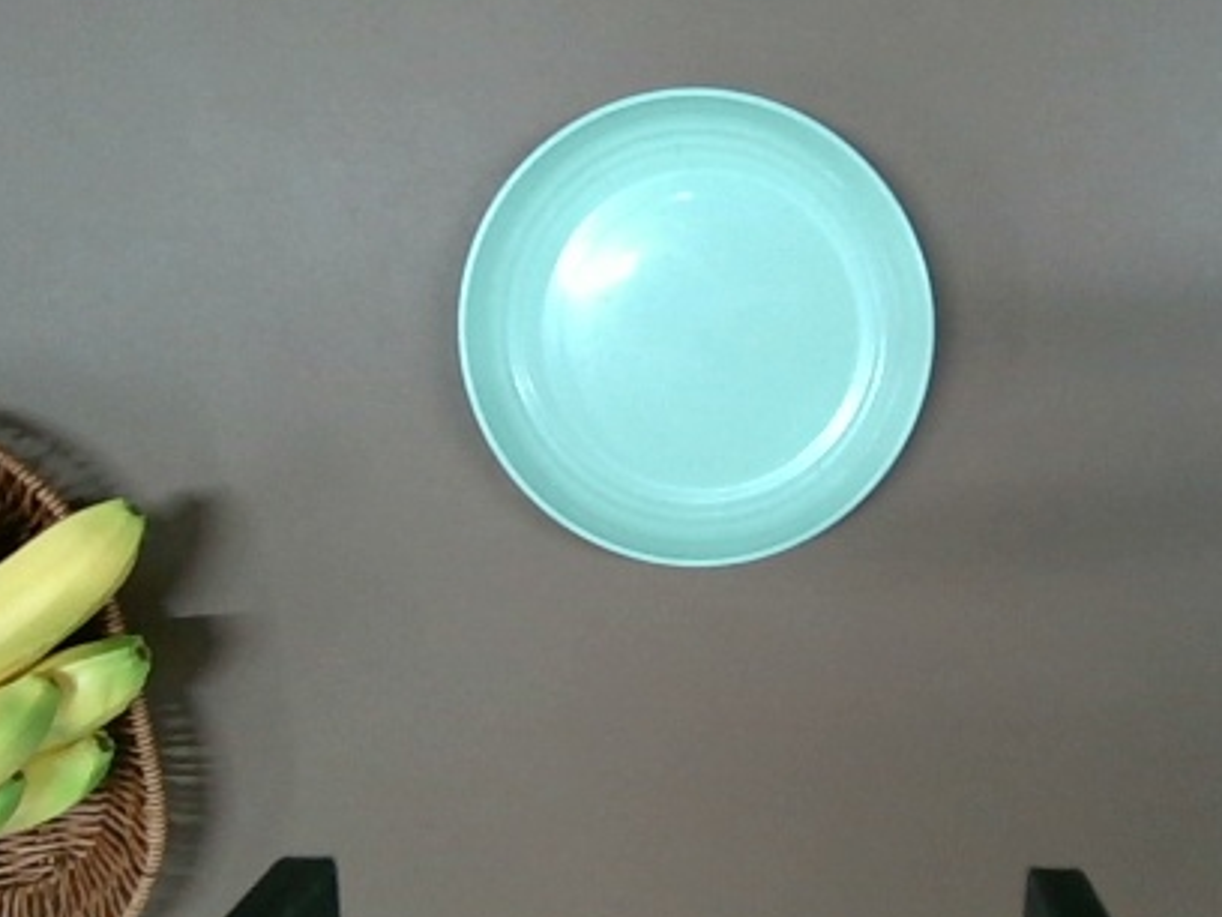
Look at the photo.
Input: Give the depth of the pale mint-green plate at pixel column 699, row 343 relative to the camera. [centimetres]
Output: 50.6 centimetres
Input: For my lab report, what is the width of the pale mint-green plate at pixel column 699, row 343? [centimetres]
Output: 19.9 centimetres
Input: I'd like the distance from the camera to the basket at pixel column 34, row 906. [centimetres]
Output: 54.5 centimetres
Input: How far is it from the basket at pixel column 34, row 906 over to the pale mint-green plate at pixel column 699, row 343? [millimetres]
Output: 413 millimetres
